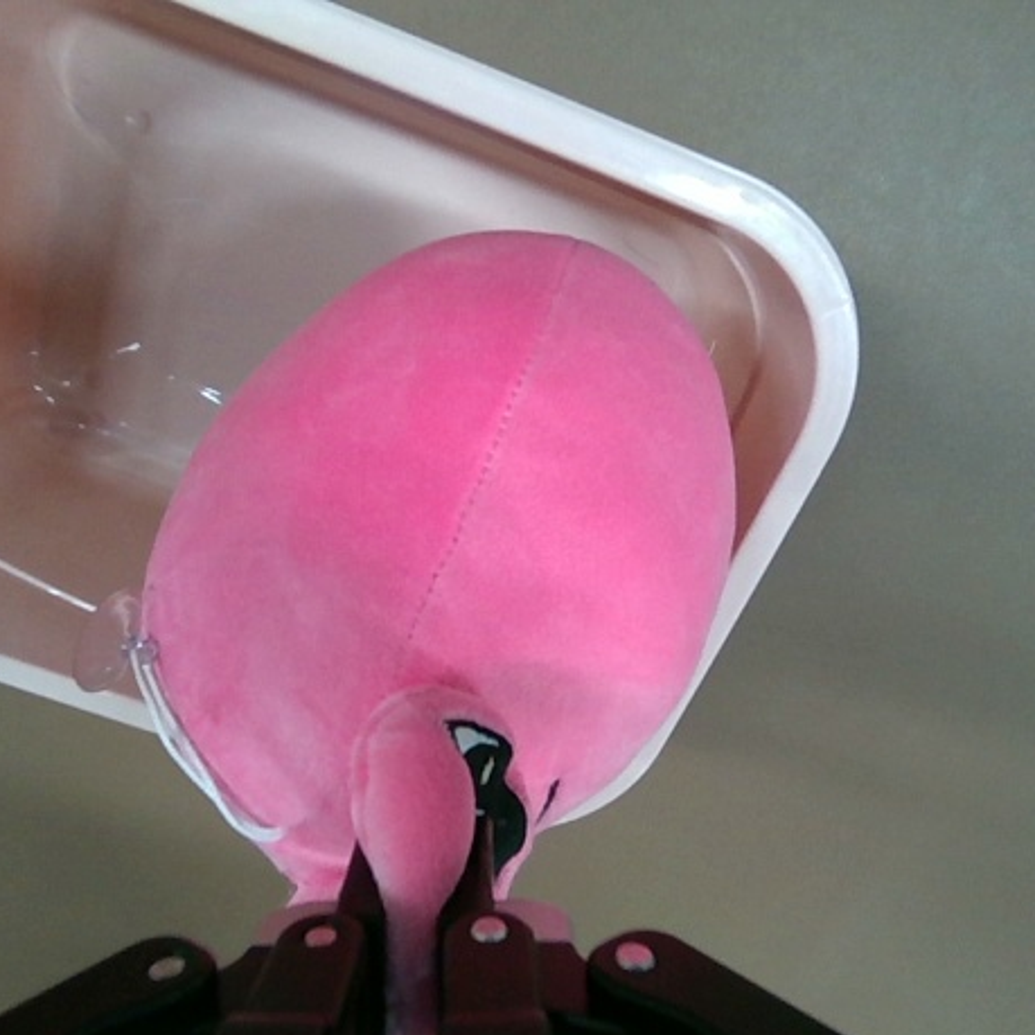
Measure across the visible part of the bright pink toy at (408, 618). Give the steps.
Real span: about 15.7 cm
Edges: (258, 842), (639, 276)
Span in pixels = sqrt((639 - 258)^2 + (842 - 276)^2) = 682 px
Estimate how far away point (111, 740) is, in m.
0.500
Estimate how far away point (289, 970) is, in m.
0.109
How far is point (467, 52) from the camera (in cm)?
34.1
